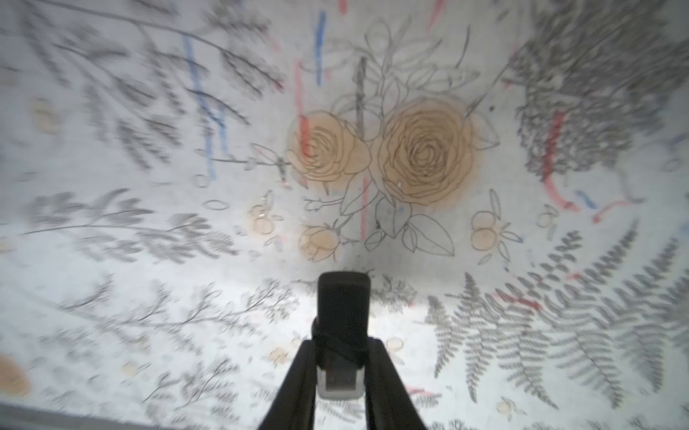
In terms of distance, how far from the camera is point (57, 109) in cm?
10.2

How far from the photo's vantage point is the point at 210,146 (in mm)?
102

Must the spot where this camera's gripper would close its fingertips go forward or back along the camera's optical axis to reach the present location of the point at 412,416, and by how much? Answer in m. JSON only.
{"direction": "back", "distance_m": 0.036}

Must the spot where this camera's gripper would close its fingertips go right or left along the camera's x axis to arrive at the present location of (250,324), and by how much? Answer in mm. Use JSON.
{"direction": "left", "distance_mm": 50}

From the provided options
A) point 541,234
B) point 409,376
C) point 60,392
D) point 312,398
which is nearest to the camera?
point 312,398

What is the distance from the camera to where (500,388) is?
13.1cm

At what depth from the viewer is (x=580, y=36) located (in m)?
0.081

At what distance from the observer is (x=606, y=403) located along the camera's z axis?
129 mm

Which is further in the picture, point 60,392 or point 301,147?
point 60,392

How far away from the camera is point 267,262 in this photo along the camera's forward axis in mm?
117

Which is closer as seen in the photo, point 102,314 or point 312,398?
point 312,398

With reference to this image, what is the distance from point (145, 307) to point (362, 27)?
0.541 feet

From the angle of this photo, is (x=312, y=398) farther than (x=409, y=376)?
No

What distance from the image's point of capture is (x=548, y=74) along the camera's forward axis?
85mm

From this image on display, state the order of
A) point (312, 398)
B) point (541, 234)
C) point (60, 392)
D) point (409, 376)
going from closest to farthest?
1. point (312, 398)
2. point (541, 234)
3. point (409, 376)
4. point (60, 392)

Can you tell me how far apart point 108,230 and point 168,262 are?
0.031 metres

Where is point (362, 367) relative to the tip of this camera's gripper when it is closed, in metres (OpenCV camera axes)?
(0.007, 0.002, -0.006)

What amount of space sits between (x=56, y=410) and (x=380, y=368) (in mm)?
241

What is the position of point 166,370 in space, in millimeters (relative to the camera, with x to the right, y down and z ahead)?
(-106, 88, 145)

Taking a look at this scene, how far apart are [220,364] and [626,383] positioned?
219mm

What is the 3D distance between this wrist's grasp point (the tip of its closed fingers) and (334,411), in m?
0.080

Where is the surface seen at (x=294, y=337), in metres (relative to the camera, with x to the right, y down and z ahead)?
(-0.025, 0.062, 0.130)

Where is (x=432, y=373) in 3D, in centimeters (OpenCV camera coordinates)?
(5.0, 8.1, 13.1)

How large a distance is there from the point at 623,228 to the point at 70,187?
0.804 feet

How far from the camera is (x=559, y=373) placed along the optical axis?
0.125 metres

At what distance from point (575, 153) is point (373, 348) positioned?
4.04 inches

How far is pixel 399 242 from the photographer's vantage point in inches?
4.29
